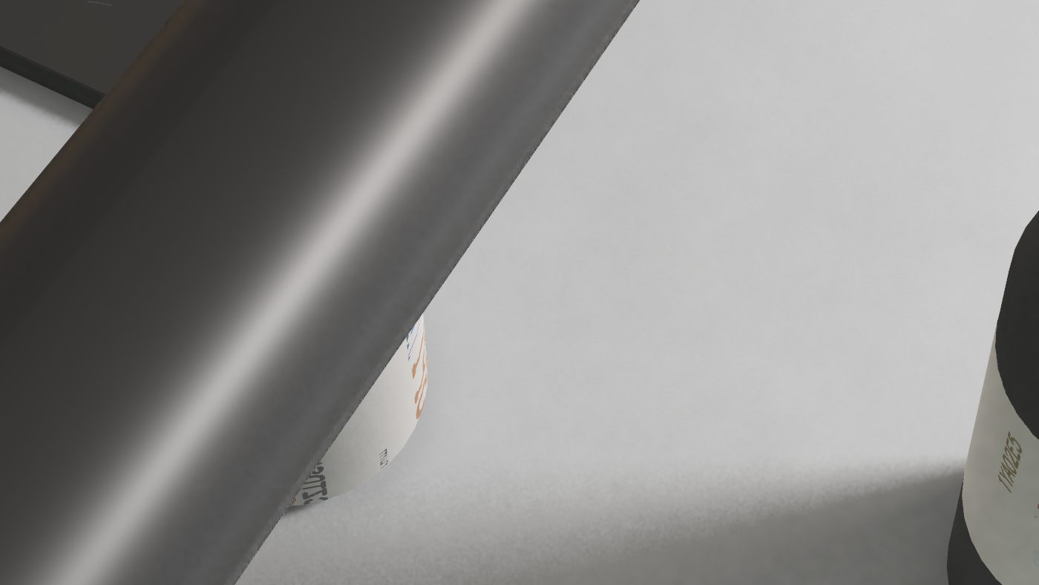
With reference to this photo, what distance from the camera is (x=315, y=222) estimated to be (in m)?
0.40

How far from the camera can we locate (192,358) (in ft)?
1.27

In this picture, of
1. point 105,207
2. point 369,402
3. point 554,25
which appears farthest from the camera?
point 369,402

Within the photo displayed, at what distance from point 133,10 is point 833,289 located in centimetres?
18.4

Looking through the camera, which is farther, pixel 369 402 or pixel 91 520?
pixel 369 402

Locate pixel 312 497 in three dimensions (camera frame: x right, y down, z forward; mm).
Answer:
(-47, 47, 867)

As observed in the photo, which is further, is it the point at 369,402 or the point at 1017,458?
the point at 369,402

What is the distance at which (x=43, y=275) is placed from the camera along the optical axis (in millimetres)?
389

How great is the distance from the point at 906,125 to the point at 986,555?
139mm

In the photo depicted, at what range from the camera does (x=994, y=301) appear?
0.90 metres

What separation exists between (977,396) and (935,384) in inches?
0.40

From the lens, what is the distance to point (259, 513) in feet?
1.29

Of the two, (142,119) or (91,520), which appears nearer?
(91,520)

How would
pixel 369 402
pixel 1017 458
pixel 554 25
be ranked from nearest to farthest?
pixel 554 25
pixel 1017 458
pixel 369 402

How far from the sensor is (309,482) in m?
0.86

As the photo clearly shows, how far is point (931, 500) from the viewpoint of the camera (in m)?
0.88

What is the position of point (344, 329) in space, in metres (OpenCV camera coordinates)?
(-0.019, 0.004, 0.403)

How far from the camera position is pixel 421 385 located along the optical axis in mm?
872

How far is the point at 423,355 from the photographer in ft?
2.84

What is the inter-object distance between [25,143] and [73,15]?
0.111ft

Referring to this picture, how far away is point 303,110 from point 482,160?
2.7cm

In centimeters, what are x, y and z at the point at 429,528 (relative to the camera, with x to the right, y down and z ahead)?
(-2.1, 5.4, 87.4)

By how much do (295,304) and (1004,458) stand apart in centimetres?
40.2
